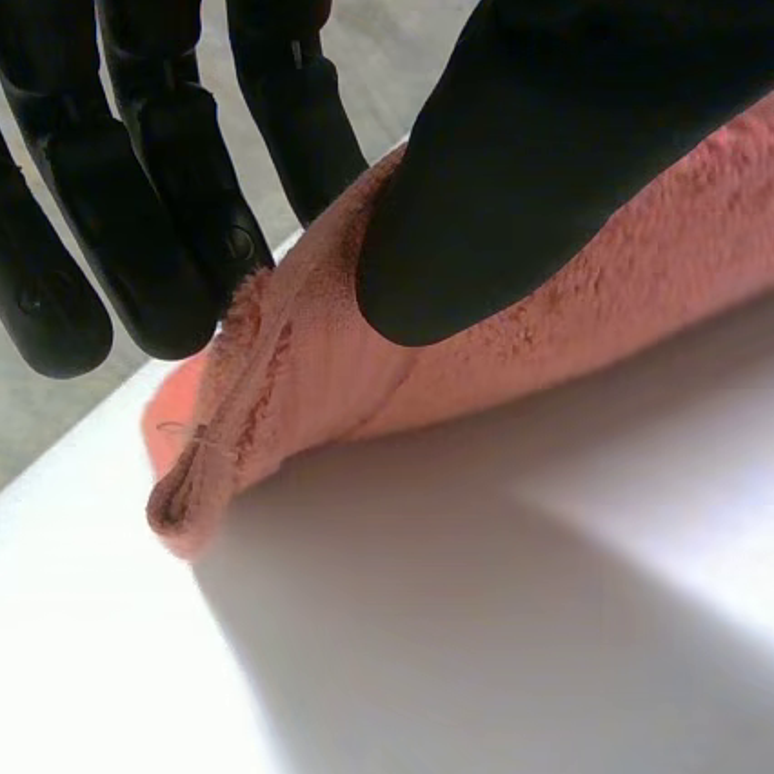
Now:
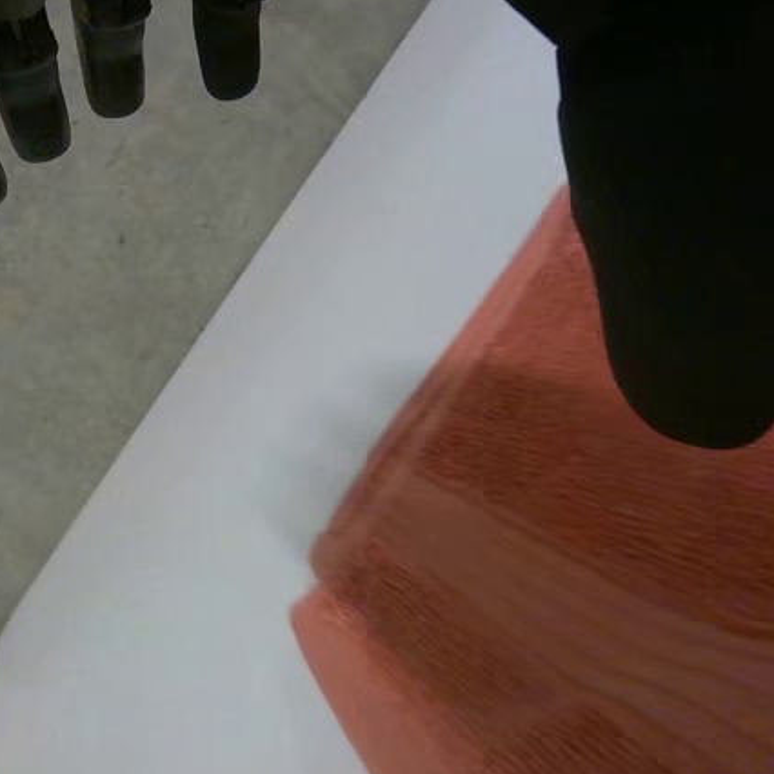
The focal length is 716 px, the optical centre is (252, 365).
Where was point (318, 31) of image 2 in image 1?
[392, 51]
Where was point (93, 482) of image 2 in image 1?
[77, 415]
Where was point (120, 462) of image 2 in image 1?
[107, 402]
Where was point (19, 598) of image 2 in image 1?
out of view
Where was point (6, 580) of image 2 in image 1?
out of view
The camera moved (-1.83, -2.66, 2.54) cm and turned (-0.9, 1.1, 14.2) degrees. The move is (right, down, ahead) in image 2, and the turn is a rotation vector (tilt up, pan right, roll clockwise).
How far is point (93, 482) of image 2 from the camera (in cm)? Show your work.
Same point in image 1: (77, 415)
Lens distortion: small
Corrected for the turn = (77, 415) rotated by (0.9, -1.1, -14.2) degrees = (79, 447)
Disparity in y = 447 - 482 = -35 px
Pixels from centre = 447 - 365 = 82 px
Depth = (focal length * move down - pixels from centre * move ahead) / disparity = (716 * (-2.66) - 82 * 2.54) / (-35) = (-1904.56 - 208.28) / (-35) = -2112.84 / (-35) = 60.4 cm
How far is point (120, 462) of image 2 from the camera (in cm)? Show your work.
Same point in image 1: (107, 402)
Lens distortion: small
Corrected for the turn = (107, 402) rotated by (0.9, -1.1, -14.2) degrees = (105, 427)
Disparity in y = 427 - 462 = -35 px
Pixels from centre = 427 - 365 = 62 px
Depth = (focal length * move down - pixels from centre * move ahead) / disparity = (716 * (-2.66) - 62 * 2.54) / (-35) = (-1904.56 - 157.48) / (-35) = -2062.04 / (-35) = 58.9 cm
